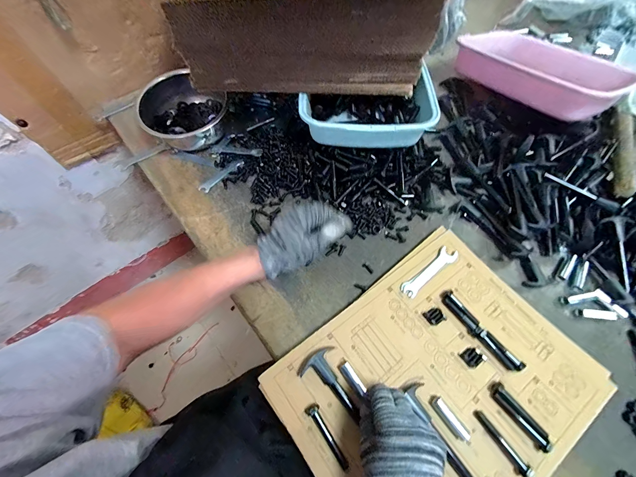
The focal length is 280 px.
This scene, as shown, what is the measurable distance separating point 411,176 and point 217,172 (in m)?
0.36

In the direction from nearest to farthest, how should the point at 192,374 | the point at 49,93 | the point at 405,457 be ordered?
1. the point at 405,457
2. the point at 49,93
3. the point at 192,374

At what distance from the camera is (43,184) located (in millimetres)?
650

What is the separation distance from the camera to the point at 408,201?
1.647 ft

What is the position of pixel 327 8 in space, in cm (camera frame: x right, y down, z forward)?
(1.3, -30.9, 37.5)

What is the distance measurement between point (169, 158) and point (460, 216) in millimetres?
569

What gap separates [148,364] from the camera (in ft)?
3.42

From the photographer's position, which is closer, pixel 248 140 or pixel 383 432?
pixel 383 432

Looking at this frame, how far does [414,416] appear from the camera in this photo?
11.47 inches

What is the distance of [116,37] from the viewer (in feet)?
1.77

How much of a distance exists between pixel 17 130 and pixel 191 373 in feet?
2.88

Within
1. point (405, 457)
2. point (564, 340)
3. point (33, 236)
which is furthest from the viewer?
point (33, 236)

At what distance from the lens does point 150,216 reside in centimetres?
94.6

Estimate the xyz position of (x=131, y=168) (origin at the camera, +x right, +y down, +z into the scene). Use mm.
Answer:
(-517, -195, 773)

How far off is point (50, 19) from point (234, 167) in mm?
376

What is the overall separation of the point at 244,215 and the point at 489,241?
0.44m

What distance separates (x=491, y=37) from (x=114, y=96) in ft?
2.87

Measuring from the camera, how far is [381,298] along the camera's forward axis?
422mm

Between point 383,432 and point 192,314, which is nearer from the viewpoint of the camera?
point 383,432

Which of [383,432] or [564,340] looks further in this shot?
[564,340]

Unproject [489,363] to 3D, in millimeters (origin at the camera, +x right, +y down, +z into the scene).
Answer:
(238, 174, 387)

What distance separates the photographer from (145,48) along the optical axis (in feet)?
1.93

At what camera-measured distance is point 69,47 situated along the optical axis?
50.8 centimetres
